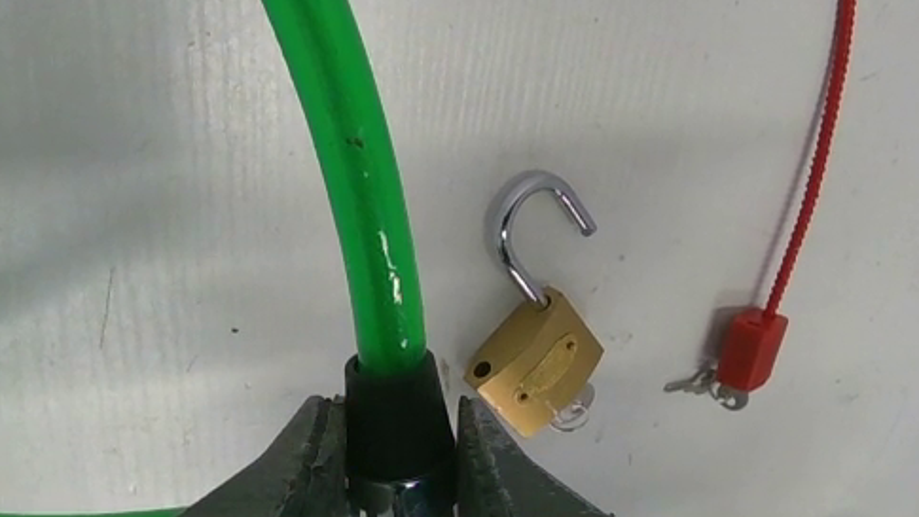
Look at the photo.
**Question:** When shrinking the frame from the left edge only, which survives the crop longest, the red end cap at <755, 334> or the brass padlock?
**Answer:** The red end cap.

**Question:** Which way does the brass padlock slide in the picture if it's pulled toward the red end cap at <755, 334>, right or left?
**Answer:** Right.

